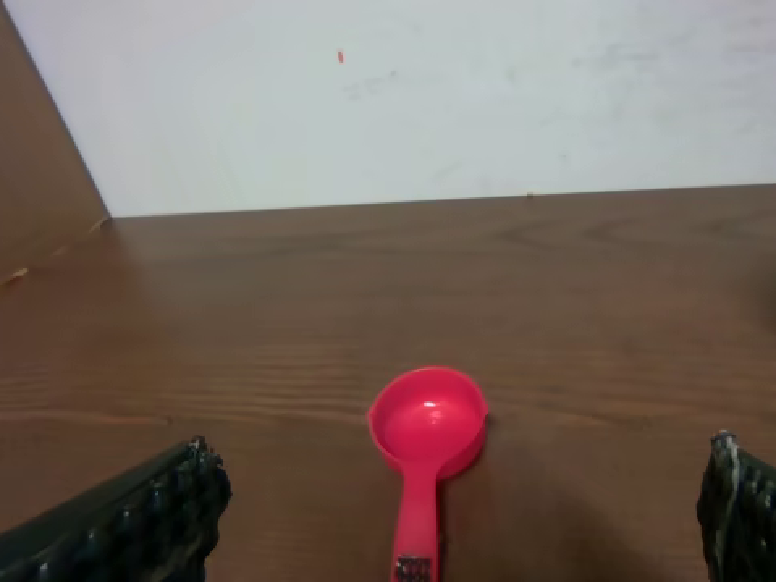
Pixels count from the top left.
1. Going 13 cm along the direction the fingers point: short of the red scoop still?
yes
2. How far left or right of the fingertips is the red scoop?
left: 2.3 cm
